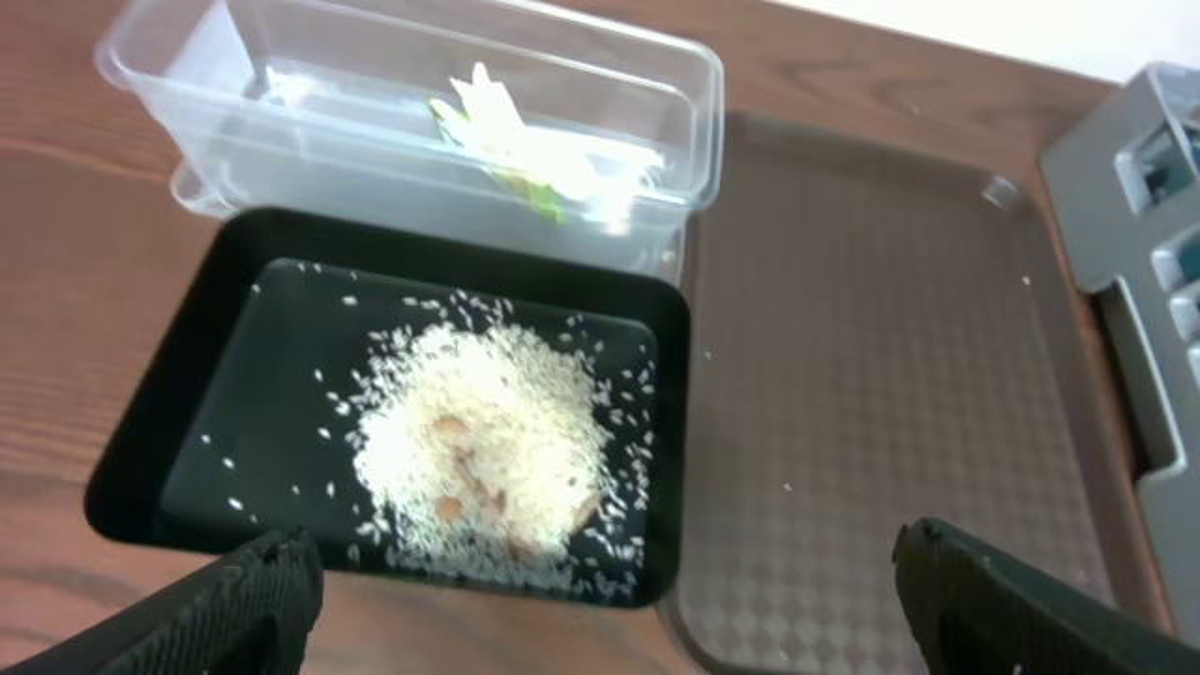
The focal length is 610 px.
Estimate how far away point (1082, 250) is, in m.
0.483
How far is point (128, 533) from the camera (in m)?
0.278
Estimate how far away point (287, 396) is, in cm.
33.5
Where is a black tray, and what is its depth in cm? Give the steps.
Location: (231, 402)
Edge pixels: (150, 369), (684, 441)
Size in pixels = sqrt((684 - 150)^2 + (441 - 369)^2) = 539 px
Actual size: about 27.1 cm
Depth = focal length * actual size / size in pixels = 610 * 27.1 / 539 = 30.7 cm
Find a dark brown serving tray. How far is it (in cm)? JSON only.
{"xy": [893, 404], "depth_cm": 40.0}
